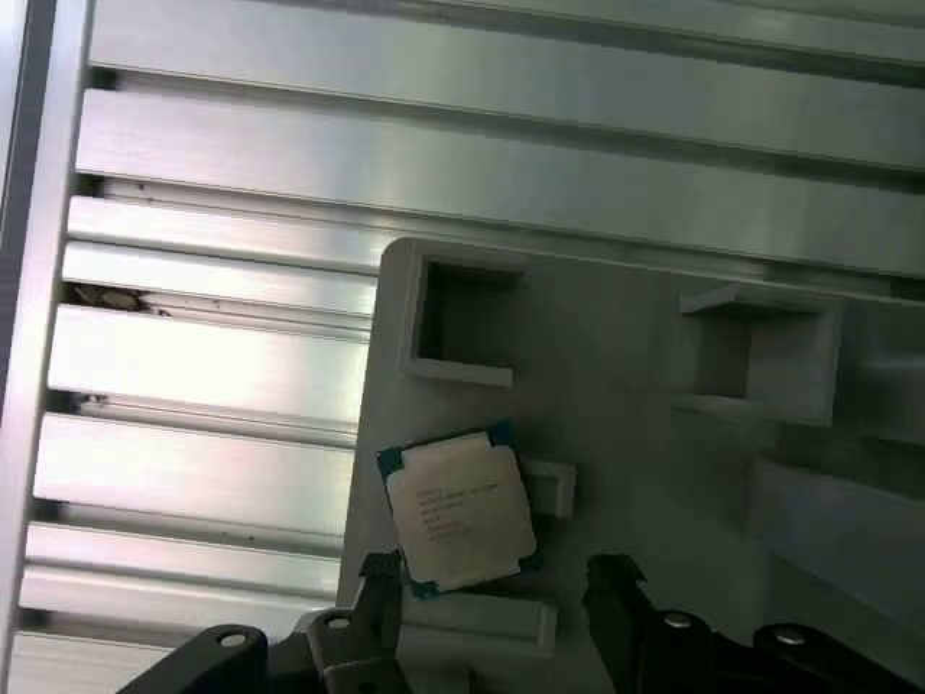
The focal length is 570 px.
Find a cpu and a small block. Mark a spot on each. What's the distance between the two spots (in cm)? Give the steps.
Cpu: pixel (455, 509), depth ~ 18.5 cm
Small block: pixel (549, 490), depth ~ 18.9 cm
Gap across the image ~ 3.1 cm
Depth gap = 18.9 - 18.5 = 0.4 cm
Total distance = sqrt(gap across the image**2 + depth gap**2) = sqrt(3.1**2 + 0.4**2) = 3.1 cm
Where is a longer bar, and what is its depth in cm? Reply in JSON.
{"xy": [477, 620], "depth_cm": 19.0}
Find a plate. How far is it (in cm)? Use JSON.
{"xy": [622, 435], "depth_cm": 20.1}
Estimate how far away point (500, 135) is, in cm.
21.0
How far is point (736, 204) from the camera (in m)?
0.210
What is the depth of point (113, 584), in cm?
20.6
